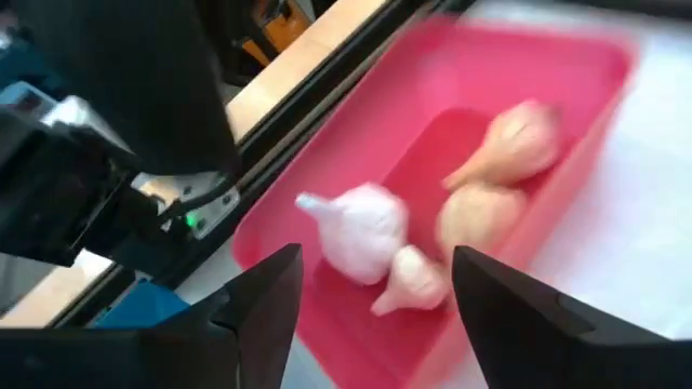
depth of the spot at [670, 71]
Roughly 19.5 cm.

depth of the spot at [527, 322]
Roughly 6.9 cm.

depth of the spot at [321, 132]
Roughly 20.2 cm.

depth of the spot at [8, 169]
Roughly 20.3 cm.

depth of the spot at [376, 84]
Roughly 21.6 cm.

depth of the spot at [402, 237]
Roughly 19.4 cm.

